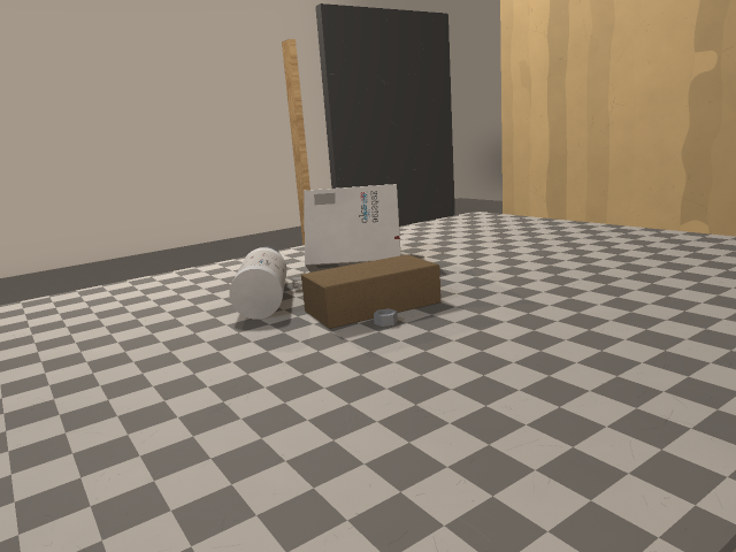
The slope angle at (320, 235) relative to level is 61 degrees.
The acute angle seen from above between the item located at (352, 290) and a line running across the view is 27 degrees.
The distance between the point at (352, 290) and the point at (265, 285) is 77 millimetres.
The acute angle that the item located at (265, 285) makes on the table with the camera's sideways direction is 84 degrees.
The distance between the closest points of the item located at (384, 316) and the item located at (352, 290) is 6 millimetres.
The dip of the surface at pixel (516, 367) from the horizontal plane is 0 degrees.
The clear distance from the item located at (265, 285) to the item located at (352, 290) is 16 millimetres.
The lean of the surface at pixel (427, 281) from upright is 0 degrees.
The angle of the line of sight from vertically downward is 75 degrees.
